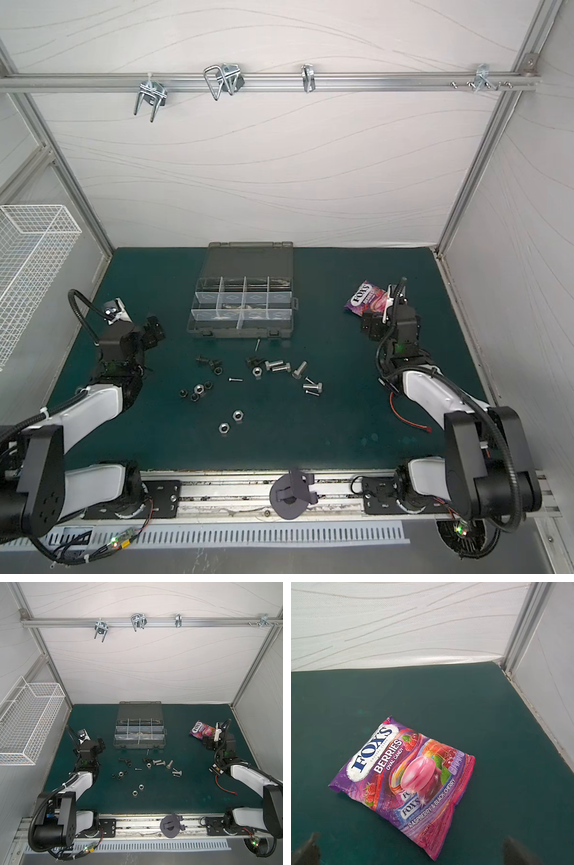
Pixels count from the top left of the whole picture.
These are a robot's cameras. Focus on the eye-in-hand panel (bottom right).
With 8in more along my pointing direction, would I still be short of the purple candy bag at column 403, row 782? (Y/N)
N
